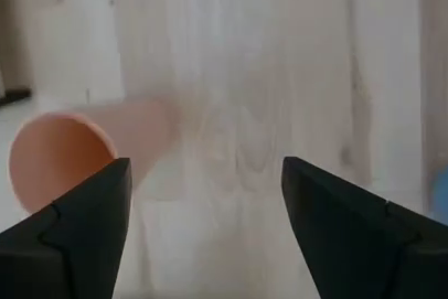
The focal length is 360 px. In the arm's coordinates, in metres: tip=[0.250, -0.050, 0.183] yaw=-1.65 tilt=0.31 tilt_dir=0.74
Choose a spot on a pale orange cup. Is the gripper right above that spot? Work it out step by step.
Pale orange cup: at (68, 143)
Where the gripper would land: (243, 106)
Offset right in the picture ≈ -0.108 m
Offset up in the picture ≈ -0.018 m
Picture right, in the arm's axes = (cos(yaw), sin(yaw)) = (cos(-1.65), sin(-1.65)) = (-0.079, -0.997)
Picture up, in the arm's axes = (-sin(yaw), cos(yaw)) = (0.997, -0.079)
Move = offset right × picture right + offset up × picture up = -0.108 × (-0.079, -0.997) + (-0.018) × (0.997, -0.079) = (-0.009, 0.109) m
Target = tip + move = (0.250, -0.050) + (-0.009, 0.109) = (0.241, 0.059) m
Distance to move = √((-0.009)² + 0.109²) = 0.109 m
Lined up (within 0.02 m)? 0.109 ≥ 0.02, so no
